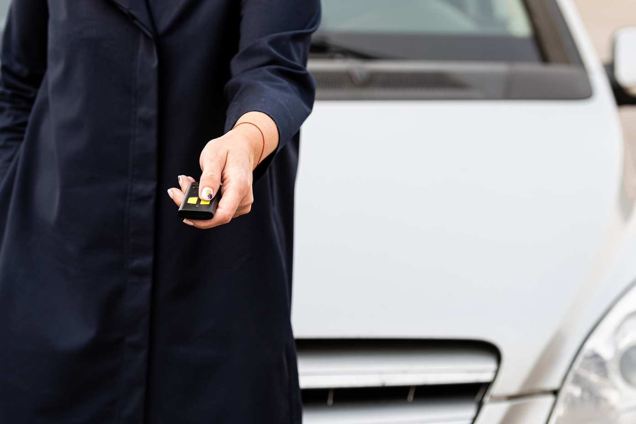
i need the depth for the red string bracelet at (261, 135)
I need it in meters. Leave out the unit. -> 1.417
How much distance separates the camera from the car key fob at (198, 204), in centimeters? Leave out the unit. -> 127.7
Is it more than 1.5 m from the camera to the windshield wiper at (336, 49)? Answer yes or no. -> yes
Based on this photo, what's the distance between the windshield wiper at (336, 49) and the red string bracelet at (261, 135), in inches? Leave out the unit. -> 49.0
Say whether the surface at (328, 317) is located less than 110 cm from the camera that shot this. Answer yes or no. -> no
